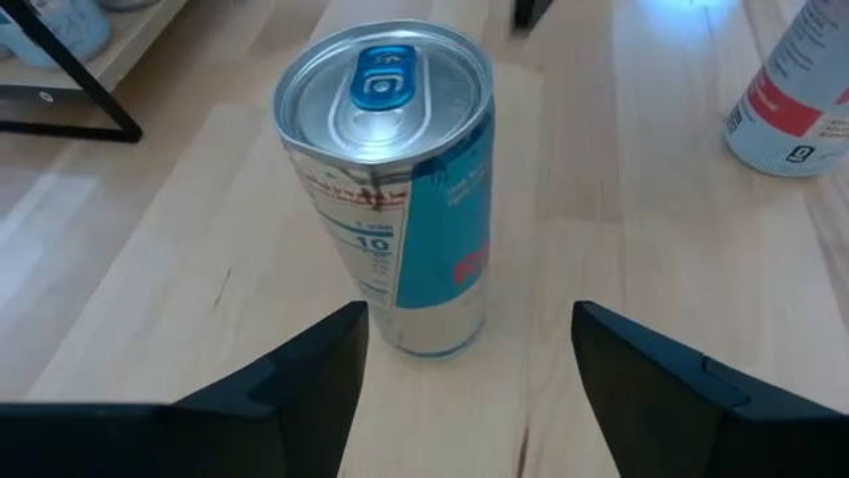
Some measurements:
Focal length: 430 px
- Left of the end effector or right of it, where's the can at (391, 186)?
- left
